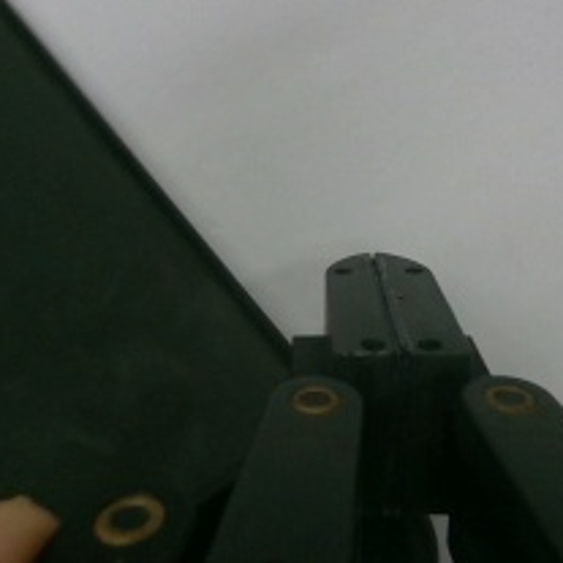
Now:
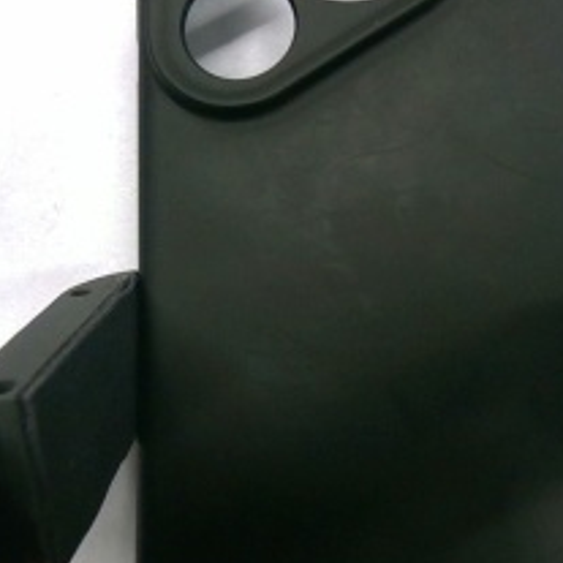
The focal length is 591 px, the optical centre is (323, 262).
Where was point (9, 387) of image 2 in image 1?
on the gripper
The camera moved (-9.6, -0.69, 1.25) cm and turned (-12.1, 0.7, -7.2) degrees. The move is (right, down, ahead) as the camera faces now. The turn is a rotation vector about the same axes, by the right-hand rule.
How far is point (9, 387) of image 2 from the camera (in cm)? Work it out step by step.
Match in image 1: it moves with the camera, so can't triangulate
Estimated depth ≈ 6.4 cm
